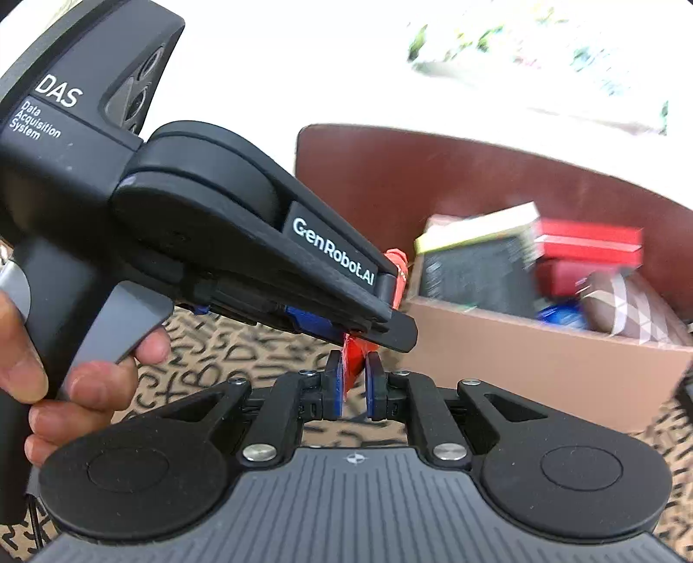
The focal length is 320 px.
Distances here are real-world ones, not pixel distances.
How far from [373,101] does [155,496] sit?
0.53m

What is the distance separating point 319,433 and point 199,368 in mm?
152

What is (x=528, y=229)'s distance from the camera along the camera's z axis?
0.28m

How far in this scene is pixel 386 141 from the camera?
458 mm

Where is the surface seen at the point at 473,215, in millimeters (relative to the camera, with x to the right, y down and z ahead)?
(175, -98, 451)

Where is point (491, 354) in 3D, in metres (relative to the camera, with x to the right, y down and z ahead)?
(0.106, 0.056, 0.232)

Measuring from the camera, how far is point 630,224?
0.36 metres

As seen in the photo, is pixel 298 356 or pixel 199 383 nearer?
pixel 199 383

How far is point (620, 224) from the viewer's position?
1.199 ft

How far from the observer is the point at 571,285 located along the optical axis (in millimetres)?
256

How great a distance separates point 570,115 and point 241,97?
55.9 cm

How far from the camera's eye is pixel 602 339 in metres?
0.19

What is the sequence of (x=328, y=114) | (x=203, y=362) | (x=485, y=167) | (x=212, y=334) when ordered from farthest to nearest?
(x=328, y=114)
(x=485, y=167)
(x=212, y=334)
(x=203, y=362)

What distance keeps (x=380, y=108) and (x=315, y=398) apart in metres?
0.48

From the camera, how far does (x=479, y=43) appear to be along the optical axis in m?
0.33

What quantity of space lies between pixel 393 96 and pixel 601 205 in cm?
35.9

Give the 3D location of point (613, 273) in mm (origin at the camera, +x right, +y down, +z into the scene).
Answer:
(243, -9, 235)

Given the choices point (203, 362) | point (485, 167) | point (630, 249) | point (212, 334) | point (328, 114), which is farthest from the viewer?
point (328, 114)

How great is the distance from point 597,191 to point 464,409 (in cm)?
46.4

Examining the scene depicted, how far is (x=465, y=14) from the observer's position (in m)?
0.31

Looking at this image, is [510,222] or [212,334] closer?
[510,222]

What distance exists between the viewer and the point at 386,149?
462 mm

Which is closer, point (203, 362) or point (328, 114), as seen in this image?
point (203, 362)
